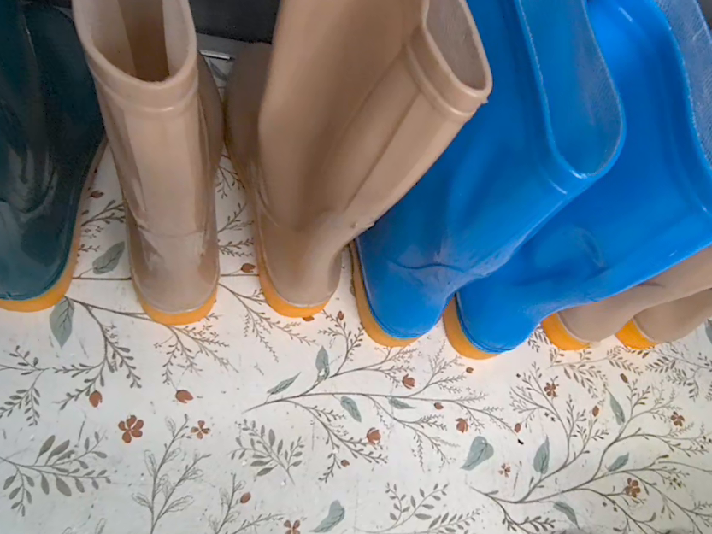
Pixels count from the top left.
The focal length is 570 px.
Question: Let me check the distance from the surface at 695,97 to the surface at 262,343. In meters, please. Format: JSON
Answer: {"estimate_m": 0.325}

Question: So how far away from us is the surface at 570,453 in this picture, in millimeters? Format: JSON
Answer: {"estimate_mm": 476}

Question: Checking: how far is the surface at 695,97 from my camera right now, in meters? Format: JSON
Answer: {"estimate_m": 0.283}

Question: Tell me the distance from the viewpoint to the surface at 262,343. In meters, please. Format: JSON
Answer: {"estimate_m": 0.452}

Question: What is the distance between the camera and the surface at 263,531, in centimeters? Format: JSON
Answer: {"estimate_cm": 39.2}

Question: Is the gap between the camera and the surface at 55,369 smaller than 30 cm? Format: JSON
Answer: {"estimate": false}

